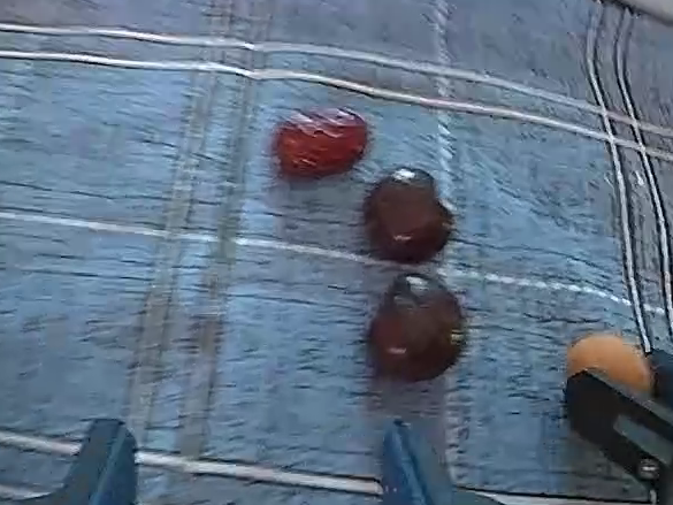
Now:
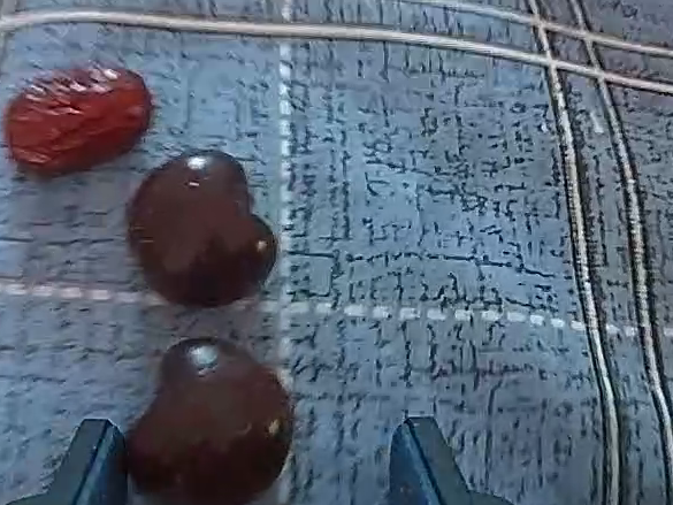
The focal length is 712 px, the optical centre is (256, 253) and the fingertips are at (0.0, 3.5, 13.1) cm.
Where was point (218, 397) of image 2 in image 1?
[423, 317]
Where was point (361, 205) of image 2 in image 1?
[496, 216]
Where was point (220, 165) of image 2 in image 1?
[422, 180]
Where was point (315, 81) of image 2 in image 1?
[463, 138]
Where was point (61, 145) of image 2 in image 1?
[325, 159]
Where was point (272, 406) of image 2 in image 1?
[453, 326]
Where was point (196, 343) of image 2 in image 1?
[412, 278]
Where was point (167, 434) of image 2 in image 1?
[389, 337]
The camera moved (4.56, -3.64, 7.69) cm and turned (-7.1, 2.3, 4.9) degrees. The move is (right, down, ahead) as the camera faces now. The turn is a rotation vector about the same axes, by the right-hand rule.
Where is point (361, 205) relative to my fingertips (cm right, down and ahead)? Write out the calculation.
Match in image 1: (496, 216)
Lens distortion: too large to triangulate
Estimated depth ≈ 15.0 cm
Right of the camera = (x − centre x) × depth ÷ focal length = (361 − 256) × 15.0 ÷ 712 = 2.2 cm
Down from the camera = (y − centre y) × depth ÷ focal length = (205 − 253) × 15.0 ÷ 712 = -1.0 cm
From the fingertips = (right, down, depth) − fingertips = (2.2, -1.0, 15.0) − (0.0, 3.5, 13.1) = (2.2, -4.5, 1.9) cm
Would the fingertips close on that exact spot? no
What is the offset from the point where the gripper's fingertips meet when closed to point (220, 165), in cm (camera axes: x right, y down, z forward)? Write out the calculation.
Match in image 1: (422, 180)
Lens distortion: small
With the camera's turn undone = (422, 180) rotated by (7.1, -2.3, -4.9) degrees = (385, 77)
Disparity in x = 385 − 220 = 165 px
Pixels from centre = 385 − 256 = 129 px
Depth = (focal length × move right − pixels from centre × move ahead) ÷ disparity = (712 × 4.56 − 129 × 7.69) ÷ 165 = (3246.72 − 992.01) ÷ 165 = 2254.71 ÷ 165 = 13.7 cm
Right of the camera = (x − centre x) × depth ÷ focal length = (220 − 256) × 13.7 ÷ 712 = -0.7 cm
Down from the camera = (y − centre y) × depth ÷ focal length = (165 − 253) × 13.7 ÷ 712 = -1.7 cm
From the fingertips = (right, down, depth) − fingertips = (-0.7, -1.7, 13.7) − (0.0, 3.5, 13.1) = (-0.7, -5.2, 0.6) cm
Would the fingertips close on that exact spot? no
